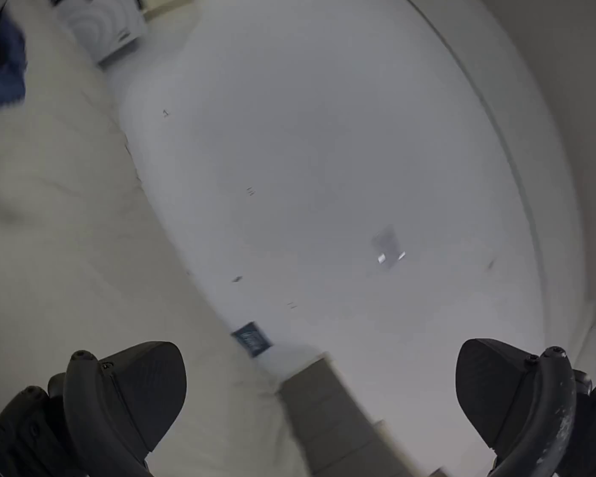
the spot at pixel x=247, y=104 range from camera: 25.2 in
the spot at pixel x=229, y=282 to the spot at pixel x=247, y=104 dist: 20.9 in
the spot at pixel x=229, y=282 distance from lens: 27.3 in
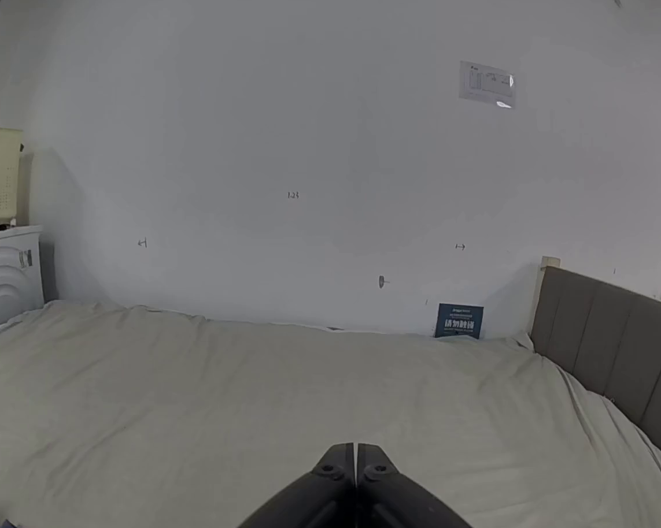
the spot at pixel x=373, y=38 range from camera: 41.7 in
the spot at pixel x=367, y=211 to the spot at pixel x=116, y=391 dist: 36.8 in
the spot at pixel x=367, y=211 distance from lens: 45.1 in
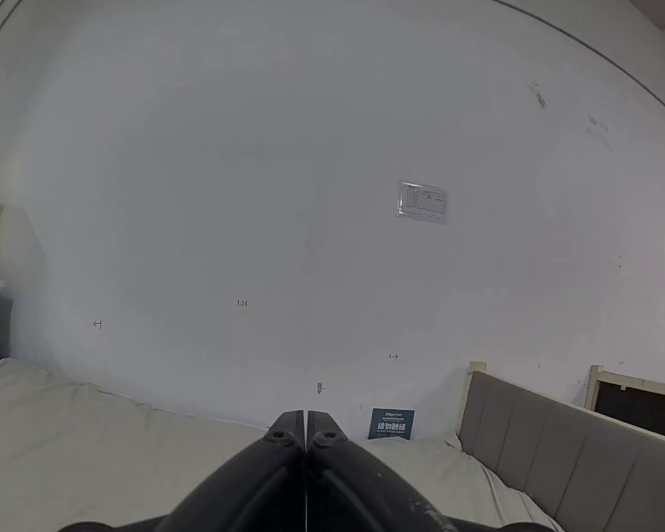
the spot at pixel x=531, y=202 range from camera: 53.8 in
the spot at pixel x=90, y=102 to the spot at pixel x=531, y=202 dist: 91.5 in
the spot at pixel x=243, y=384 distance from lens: 45.1 in
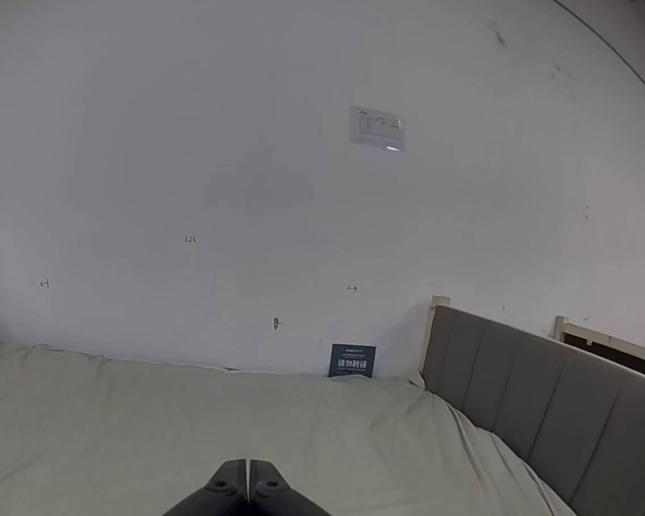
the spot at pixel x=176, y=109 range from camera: 43.4 in
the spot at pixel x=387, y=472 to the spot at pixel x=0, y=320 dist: 64.1 in
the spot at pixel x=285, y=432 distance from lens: 26.0 in
